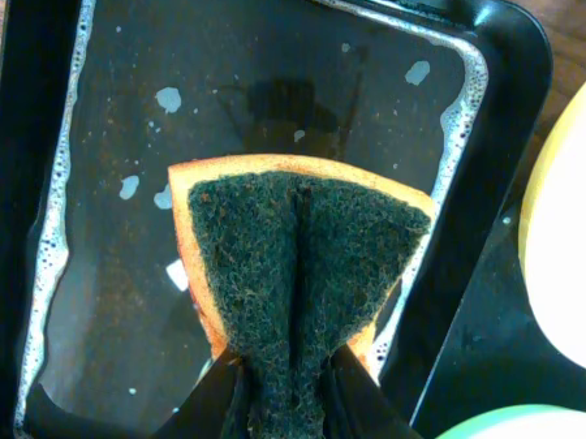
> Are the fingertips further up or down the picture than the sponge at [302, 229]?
In the picture, the fingertips appear further down.
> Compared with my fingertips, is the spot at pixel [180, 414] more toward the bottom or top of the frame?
The spot at pixel [180, 414] is nearer the bottom of the frame than the fingertips.
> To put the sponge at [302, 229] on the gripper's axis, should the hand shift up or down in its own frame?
The gripper should go up.
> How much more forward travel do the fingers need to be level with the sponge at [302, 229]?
The sponge at [302, 229]: 9 mm.
